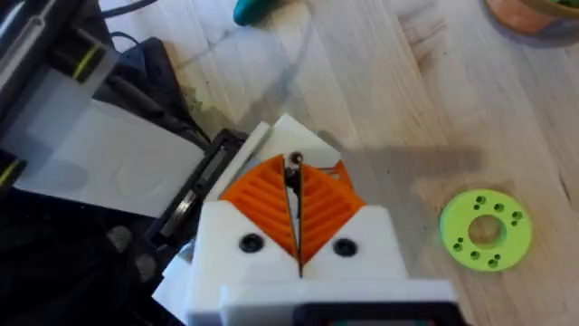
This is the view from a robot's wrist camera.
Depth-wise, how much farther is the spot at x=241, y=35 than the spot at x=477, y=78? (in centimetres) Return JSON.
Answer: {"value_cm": 6}
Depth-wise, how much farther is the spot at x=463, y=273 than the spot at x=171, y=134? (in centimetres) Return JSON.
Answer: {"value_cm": 17}
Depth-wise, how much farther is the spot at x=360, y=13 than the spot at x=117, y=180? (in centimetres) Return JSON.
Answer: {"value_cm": 21}
